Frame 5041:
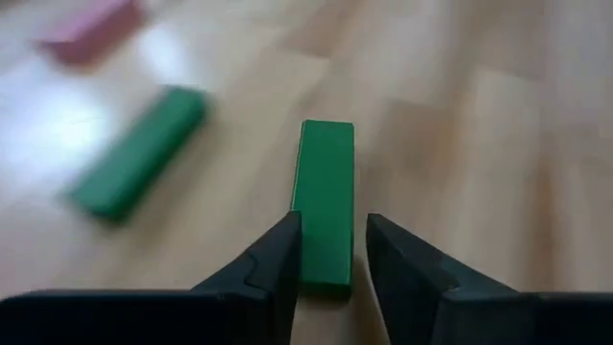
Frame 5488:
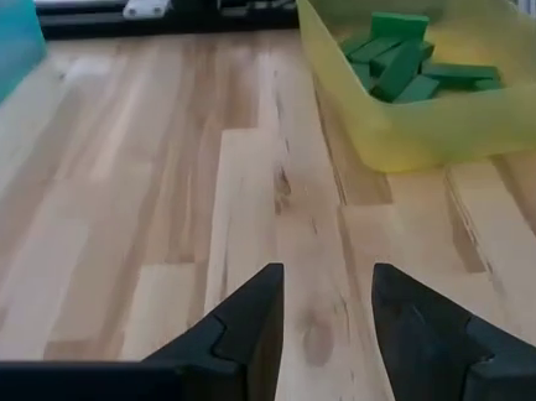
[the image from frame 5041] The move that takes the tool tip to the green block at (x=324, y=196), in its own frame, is 5 mm to the left, 13 mm up and 1 mm back.
